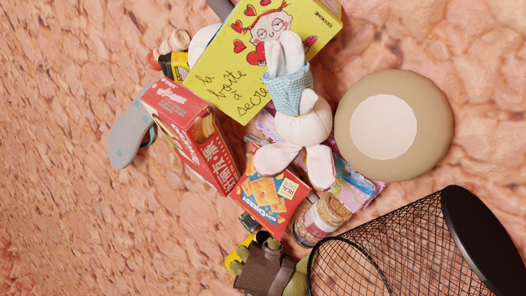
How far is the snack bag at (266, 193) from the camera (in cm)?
67.0
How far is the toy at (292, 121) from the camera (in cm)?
50.9
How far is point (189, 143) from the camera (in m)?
0.637
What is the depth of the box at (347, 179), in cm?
59.2
